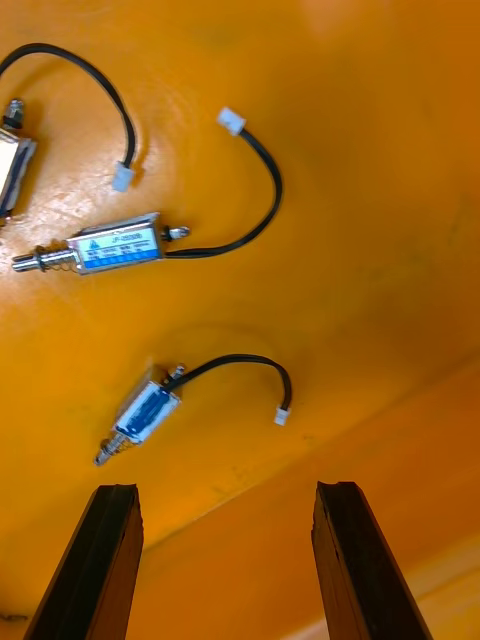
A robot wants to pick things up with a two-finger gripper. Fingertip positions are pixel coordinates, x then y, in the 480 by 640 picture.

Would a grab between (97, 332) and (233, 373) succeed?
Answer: No

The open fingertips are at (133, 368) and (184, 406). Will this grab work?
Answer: Yes

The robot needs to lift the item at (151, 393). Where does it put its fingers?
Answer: [[115, 371], [187, 417]]

